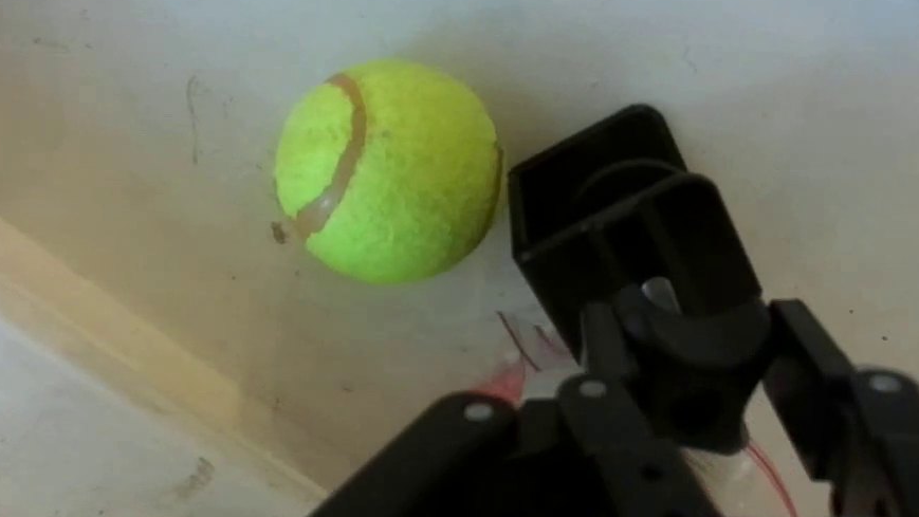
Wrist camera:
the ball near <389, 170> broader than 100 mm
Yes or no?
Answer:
No.
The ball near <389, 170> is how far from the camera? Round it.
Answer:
19 cm.
